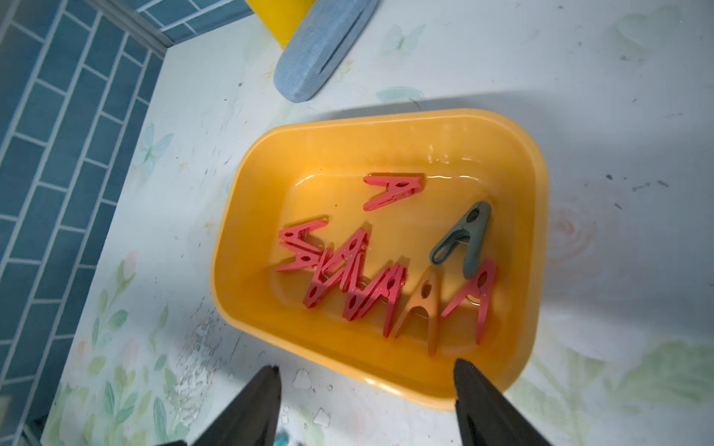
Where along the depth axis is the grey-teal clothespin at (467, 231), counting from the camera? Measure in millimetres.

around 191 mm

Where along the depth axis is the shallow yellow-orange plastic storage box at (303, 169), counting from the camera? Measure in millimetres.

around 274 mm

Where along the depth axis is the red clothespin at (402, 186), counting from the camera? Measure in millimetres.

around 232 mm

